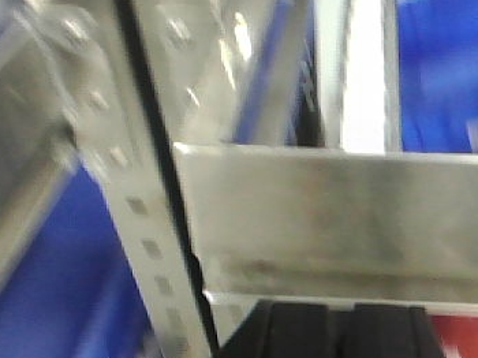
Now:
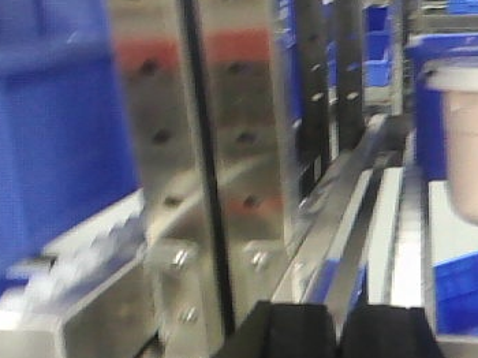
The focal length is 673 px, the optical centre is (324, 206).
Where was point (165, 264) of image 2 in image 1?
[60, 38]
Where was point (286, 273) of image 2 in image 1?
[217, 44]
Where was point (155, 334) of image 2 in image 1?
[58, 117]
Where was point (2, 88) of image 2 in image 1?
out of view
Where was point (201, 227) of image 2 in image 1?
out of view
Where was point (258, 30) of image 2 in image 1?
out of view
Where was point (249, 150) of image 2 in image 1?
out of view
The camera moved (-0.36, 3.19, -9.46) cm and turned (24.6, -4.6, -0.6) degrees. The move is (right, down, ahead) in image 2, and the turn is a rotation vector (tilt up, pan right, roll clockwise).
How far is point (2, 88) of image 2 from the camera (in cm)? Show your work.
Match in image 1: out of view, so can't triangulate
Estimated depth ~ 46.0 cm
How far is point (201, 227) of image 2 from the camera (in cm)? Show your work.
Match in image 1: out of view, so can't triangulate
Estimated depth ~ 49.9 cm
